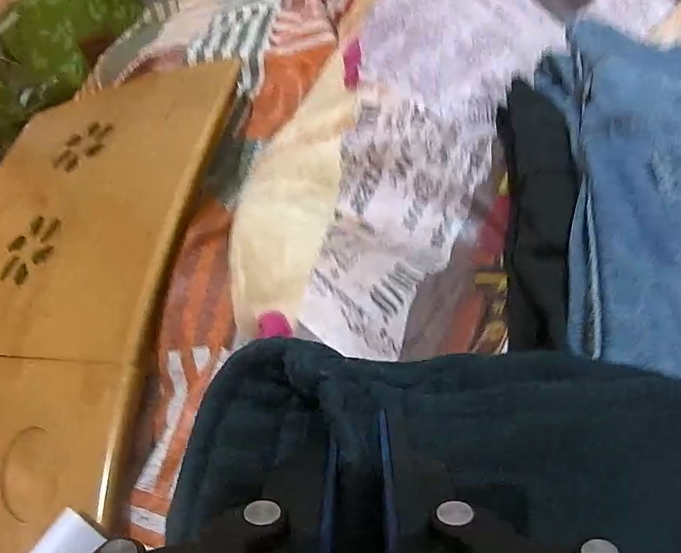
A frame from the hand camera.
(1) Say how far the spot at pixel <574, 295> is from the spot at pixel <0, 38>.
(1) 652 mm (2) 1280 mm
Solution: (2)
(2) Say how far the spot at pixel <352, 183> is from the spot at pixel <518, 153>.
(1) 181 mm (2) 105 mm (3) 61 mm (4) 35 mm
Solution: (2)
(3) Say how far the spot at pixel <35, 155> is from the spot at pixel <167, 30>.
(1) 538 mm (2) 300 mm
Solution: (2)
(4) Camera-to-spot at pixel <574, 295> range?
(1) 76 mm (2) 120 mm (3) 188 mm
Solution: (3)
